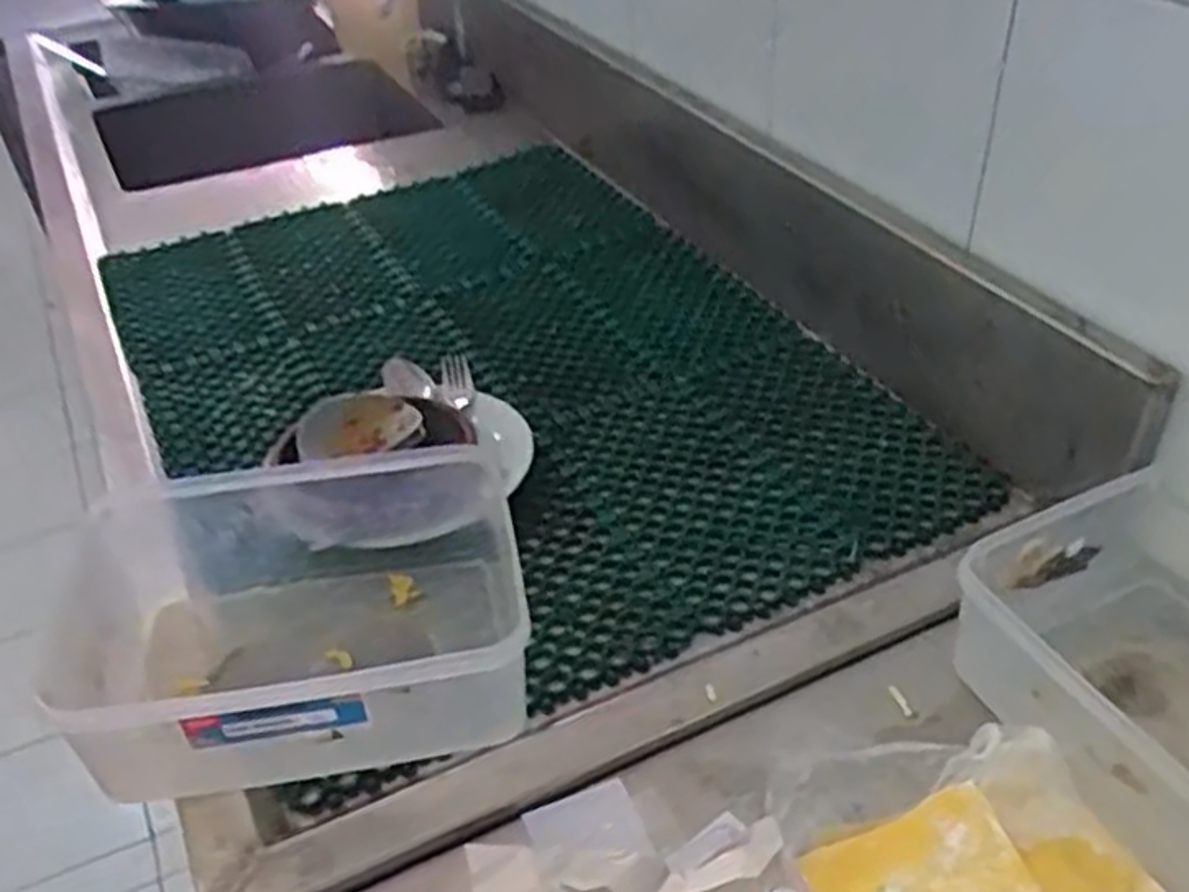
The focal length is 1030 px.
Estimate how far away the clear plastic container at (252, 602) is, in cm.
69.5
